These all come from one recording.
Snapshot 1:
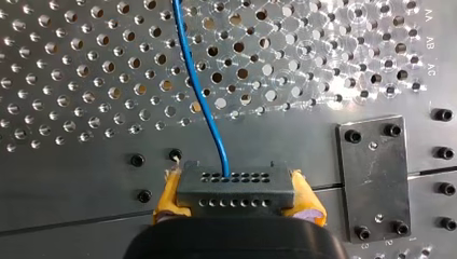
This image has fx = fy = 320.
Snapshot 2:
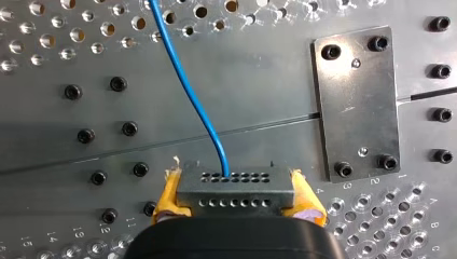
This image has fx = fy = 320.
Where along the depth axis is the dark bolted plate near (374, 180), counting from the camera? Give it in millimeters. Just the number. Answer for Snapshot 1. 259
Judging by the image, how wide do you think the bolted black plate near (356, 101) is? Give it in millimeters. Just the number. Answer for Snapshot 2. 51
